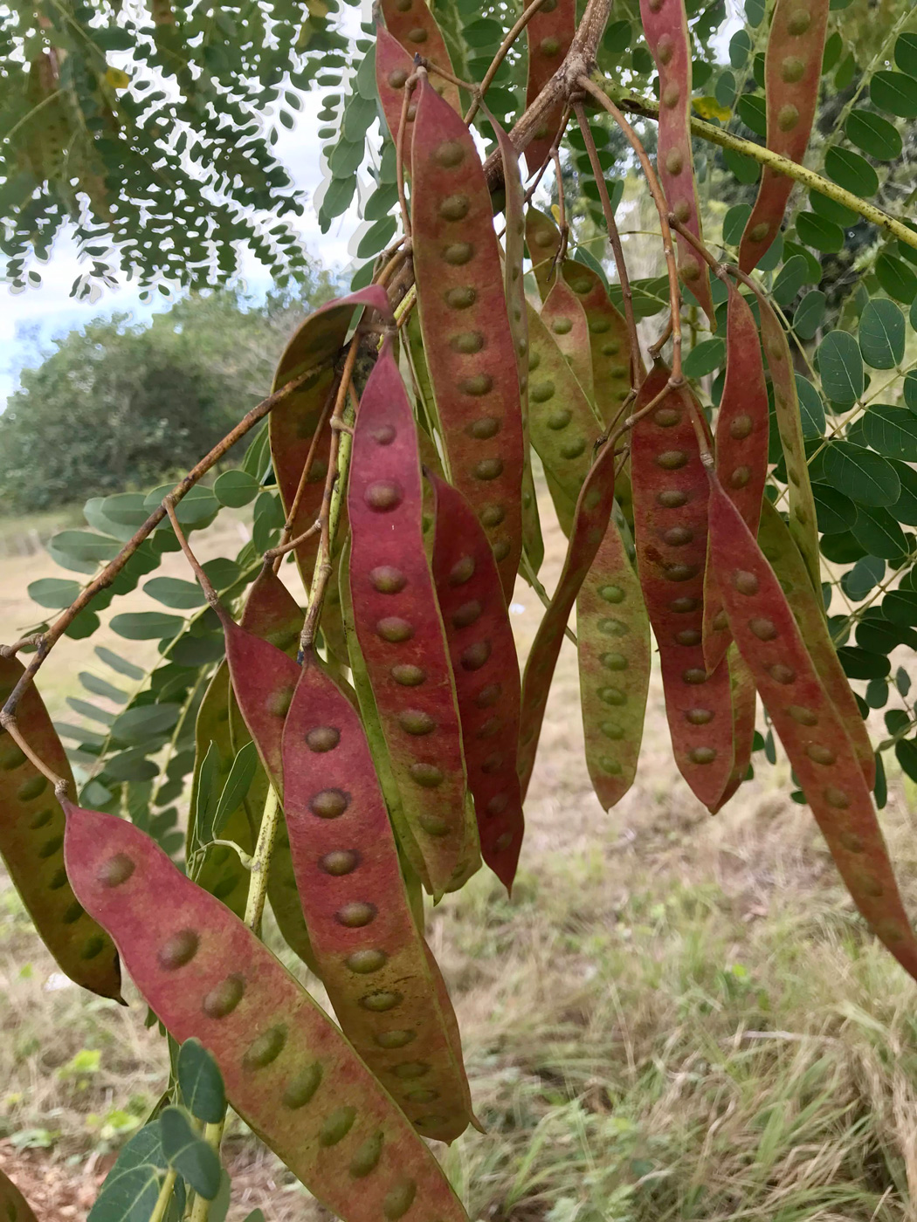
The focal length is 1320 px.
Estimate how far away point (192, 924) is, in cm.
35.1
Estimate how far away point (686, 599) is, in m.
0.48
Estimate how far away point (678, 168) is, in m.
0.43
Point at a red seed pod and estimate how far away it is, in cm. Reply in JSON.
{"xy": [409, 626], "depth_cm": 36.9}
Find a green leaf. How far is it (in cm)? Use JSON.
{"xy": [189, 1152], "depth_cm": 32.7}
